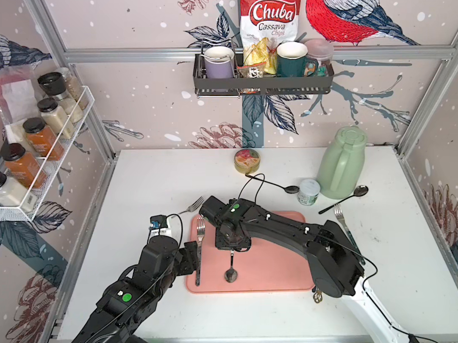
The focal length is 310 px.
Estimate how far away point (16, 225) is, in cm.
76.9
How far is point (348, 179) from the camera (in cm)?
96.5
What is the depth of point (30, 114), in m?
0.750
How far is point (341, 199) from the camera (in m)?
1.078
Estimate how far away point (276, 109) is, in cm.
117.5
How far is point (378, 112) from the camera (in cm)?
119.3
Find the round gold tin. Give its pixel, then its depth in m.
(246, 161), 1.158 m
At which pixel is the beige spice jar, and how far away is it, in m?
(55, 118), 0.774 m
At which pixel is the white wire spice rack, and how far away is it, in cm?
(16, 200), 63.4 cm
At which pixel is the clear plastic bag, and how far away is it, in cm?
(18, 105), 72.0 cm
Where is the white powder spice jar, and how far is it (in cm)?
(3, 191), 61.2 cm
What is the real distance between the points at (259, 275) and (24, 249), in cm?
63.1
